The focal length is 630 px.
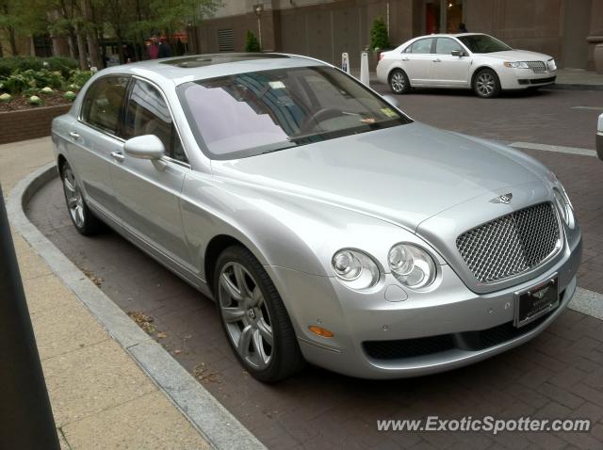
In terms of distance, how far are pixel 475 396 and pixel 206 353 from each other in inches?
65.8

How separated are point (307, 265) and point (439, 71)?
13.7m

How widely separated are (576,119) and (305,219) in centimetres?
959

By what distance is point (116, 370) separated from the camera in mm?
3652

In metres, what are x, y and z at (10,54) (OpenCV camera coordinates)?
(-16.30, -9.59, 35.56)

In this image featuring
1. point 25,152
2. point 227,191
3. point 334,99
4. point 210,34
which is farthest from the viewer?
point 210,34

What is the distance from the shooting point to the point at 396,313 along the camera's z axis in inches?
113

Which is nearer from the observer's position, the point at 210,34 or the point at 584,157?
the point at 584,157

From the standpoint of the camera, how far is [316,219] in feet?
10.2

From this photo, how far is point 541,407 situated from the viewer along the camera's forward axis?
3.21 meters

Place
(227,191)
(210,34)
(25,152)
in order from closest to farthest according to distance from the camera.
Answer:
(227,191) < (25,152) < (210,34)

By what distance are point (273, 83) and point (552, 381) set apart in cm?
269

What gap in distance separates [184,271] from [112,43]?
30.5 m

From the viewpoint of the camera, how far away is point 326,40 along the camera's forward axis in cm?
2872

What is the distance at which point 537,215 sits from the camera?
134 inches

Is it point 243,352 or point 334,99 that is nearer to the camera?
point 243,352

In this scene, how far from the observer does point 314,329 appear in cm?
306

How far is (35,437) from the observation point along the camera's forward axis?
1976 millimetres

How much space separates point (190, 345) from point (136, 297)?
994 mm

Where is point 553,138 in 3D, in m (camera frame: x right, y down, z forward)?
(3.80, -1.30, 9.57)

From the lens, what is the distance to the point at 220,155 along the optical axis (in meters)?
3.95

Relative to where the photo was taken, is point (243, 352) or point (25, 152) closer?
point (243, 352)

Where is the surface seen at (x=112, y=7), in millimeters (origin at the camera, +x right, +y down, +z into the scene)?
(-7496, -8655, 25156)
